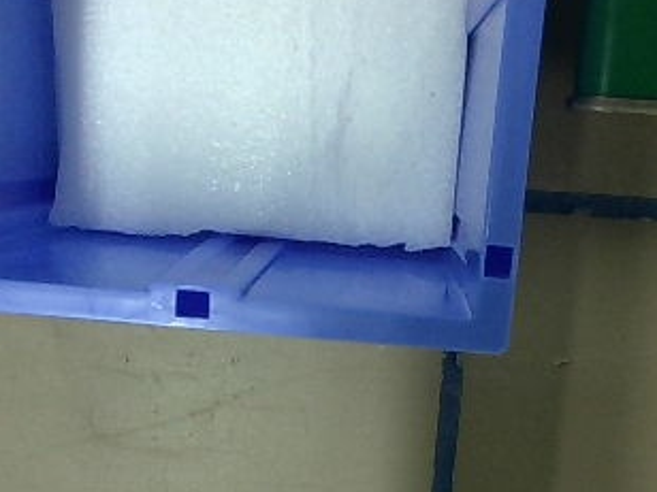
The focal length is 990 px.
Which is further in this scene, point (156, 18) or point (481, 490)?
point (481, 490)

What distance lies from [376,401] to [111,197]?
0.149 meters

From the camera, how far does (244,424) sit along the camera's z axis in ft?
1.502

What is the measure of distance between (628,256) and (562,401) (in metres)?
0.073

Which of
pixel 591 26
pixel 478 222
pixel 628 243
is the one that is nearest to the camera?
pixel 478 222

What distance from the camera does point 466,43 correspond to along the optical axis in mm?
407

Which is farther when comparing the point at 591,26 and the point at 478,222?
the point at 591,26

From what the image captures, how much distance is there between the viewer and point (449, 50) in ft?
1.336

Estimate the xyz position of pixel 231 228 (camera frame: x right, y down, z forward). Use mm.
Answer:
(-40, -7, 418)

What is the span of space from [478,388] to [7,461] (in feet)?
0.736

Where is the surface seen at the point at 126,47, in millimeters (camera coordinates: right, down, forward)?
(-81, -79, 411)

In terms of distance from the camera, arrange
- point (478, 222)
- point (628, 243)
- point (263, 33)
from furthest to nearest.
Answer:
point (628, 243) → point (263, 33) → point (478, 222)

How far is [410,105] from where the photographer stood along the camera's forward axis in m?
0.411

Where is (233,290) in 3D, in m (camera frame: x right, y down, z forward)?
(-0.031, 0.015, 0.322)

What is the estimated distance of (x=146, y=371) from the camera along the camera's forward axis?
18.00 inches

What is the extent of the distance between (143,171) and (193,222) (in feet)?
0.094

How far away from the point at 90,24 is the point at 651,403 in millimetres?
295

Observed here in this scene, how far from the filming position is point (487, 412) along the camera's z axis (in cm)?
45.1

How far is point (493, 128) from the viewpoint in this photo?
0.316m

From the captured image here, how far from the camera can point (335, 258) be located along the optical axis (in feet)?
1.337

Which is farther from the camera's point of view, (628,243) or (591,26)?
(628,243)

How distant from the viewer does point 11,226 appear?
0.391 metres
